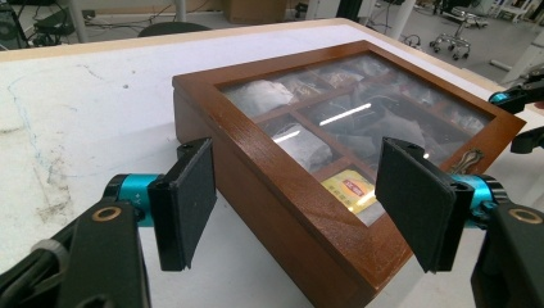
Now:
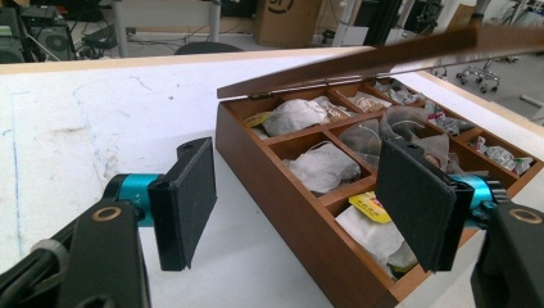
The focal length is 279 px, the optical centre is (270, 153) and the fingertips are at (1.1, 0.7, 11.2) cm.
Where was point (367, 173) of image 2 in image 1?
[339, 155]
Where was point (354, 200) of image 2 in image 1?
[326, 186]
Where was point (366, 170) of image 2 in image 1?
[337, 151]
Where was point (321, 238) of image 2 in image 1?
[291, 231]
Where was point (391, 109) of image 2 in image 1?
[363, 83]
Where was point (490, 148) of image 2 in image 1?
[464, 117]
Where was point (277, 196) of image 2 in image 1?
[244, 188]
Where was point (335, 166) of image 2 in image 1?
[304, 150]
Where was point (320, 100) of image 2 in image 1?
[287, 79]
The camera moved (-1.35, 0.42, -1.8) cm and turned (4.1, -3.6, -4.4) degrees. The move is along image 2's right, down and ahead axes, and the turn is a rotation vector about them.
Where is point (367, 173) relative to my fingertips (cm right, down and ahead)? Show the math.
Match in image 1: (339, 155)
Lens distortion: small, but the point shifts too little to triangulate reliably
Estimated depth ≈ 20.4 cm
Right of the camera = (x - centre x) * depth / focal length = (367 - 270) * 20.4 / 279 = 7.1 cm
Down from the camera = (y - centre y) * depth / focal length = (173 - 153) * 20.4 / 279 = 1.5 cm
From the fingertips = (right, down, depth) - fingertips = (7.1, 1.5, 20.4) - (1.1, 0.7, 11.2) = (6.0, 0.8, 9.2) cm
If I closed now, would that point be between the fingertips? no
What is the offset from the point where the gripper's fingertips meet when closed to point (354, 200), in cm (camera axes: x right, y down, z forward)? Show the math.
Match in image 1: (326, 186)
Lens distortion: small, but the point shifts too little to triangulate reliably
Estimated depth ≈ 17.7 cm
Right of the camera = (x - centre x) * depth / focal length = (354 - 270) * 17.7 / 279 = 5.3 cm
Down from the camera = (y - centre y) * depth / focal length = (200 - 153) * 17.7 / 279 = 3.0 cm
From the fingertips = (right, down, depth) - fingertips = (5.3, 3.0, 17.7) - (1.1, 0.7, 11.2) = (4.2, 2.3, 6.5) cm
If I closed now, would that point be between the fingertips? no
